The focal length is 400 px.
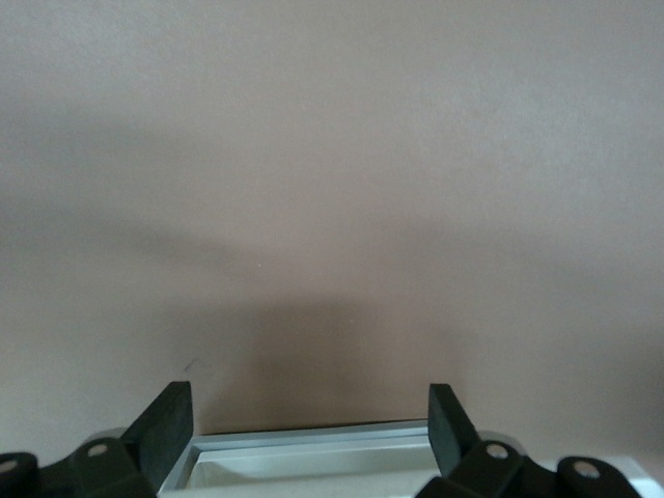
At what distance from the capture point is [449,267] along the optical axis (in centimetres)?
35.4

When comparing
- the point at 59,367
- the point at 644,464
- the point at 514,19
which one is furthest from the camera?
the point at 644,464

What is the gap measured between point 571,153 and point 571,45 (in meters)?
0.082

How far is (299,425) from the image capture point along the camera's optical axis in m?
0.400

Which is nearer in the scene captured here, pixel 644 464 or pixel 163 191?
pixel 163 191

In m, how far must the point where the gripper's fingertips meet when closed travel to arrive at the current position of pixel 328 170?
0.209

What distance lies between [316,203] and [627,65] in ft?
0.871

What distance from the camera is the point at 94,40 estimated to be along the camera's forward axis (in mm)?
298

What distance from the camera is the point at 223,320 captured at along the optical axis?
0.365 meters

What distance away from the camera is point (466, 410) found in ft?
1.306

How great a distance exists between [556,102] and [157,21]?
313 millimetres

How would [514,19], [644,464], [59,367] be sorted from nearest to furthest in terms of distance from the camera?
[514,19]
[59,367]
[644,464]

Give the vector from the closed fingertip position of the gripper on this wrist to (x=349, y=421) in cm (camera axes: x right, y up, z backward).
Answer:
(2.4, -10.5, -23.5)

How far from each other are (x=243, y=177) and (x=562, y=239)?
0.279m

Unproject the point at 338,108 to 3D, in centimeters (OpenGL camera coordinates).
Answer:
(0.3, 11.4, -31.5)

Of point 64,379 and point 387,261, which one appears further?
point 64,379

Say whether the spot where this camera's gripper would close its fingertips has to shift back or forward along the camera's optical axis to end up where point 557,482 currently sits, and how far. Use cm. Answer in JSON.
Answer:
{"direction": "back", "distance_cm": 6.7}

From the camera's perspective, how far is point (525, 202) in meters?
0.340

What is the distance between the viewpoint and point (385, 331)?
0.371 m

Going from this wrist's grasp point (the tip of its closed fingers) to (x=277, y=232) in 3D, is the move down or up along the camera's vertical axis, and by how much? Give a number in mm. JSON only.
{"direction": "up", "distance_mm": 80}

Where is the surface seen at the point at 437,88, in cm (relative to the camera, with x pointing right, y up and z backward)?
(8.0, 12.9, -31.2)

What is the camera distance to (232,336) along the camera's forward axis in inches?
14.55

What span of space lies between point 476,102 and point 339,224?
0.146 meters

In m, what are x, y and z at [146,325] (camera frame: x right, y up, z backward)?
(-0.172, -0.065, -0.364)

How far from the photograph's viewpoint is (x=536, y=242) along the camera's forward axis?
1.148 ft

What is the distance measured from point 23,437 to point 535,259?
1.706ft

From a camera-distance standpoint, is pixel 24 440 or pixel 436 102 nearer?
pixel 436 102
